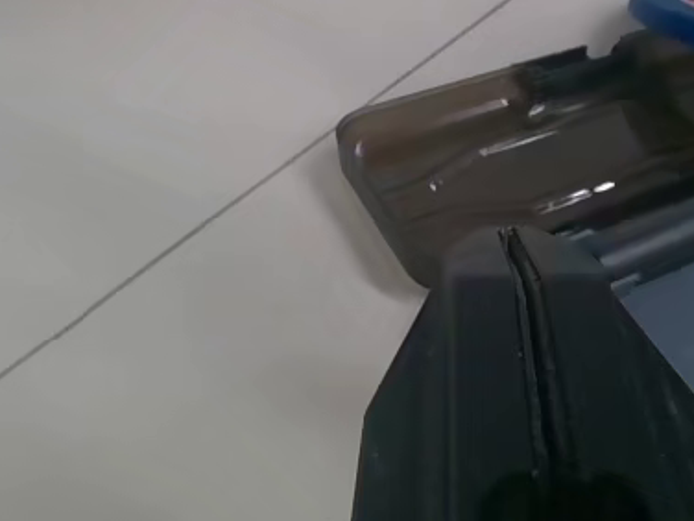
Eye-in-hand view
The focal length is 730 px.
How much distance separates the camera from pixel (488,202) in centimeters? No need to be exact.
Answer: 22 centimetres
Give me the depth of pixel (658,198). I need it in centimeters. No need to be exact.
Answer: 21 centimetres
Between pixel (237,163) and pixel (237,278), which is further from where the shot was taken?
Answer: pixel (237,163)
